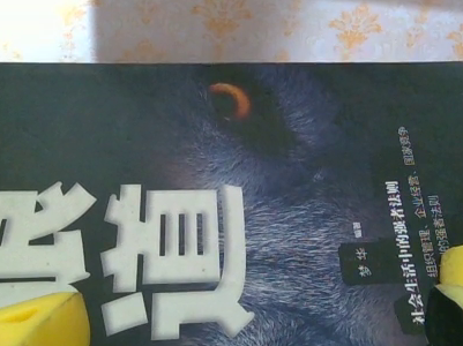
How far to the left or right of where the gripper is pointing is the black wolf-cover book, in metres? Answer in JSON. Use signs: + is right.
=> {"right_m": -0.004}
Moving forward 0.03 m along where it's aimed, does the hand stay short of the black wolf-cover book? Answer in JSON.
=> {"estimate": true}
